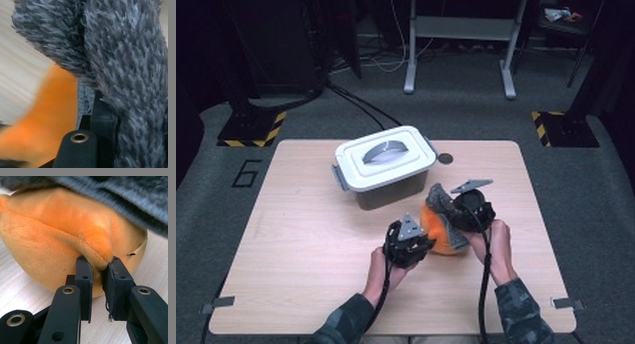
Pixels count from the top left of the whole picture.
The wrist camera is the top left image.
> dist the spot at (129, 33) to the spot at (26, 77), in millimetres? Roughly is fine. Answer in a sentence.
In the real scene, the spot at (129, 33) and the spot at (26, 77) are separated by 193 millimetres, point to point.
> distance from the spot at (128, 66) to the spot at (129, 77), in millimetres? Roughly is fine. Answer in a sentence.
The spot at (128, 66) and the spot at (129, 77) sit about 4 millimetres from each other.
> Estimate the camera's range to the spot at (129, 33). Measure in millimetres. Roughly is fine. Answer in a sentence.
The camera is separated from the spot at (129, 33) by 70 millimetres.
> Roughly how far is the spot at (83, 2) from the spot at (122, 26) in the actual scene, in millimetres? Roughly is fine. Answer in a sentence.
The vector from the spot at (83, 2) to the spot at (122, 26) has a length of 20 millimetres.
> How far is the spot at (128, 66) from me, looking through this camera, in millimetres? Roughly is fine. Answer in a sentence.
The camera is separated from the spot at (128, 66) by 70 millimetres.
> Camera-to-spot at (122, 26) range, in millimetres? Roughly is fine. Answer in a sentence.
The photo places the spot at (122, 26) at a depth of 70 millimetres.
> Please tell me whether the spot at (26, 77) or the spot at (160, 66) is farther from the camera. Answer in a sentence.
Given the spot at (26, 77) and the spot at (160, 66), the farther one from the lens is the spot at (26, 77).
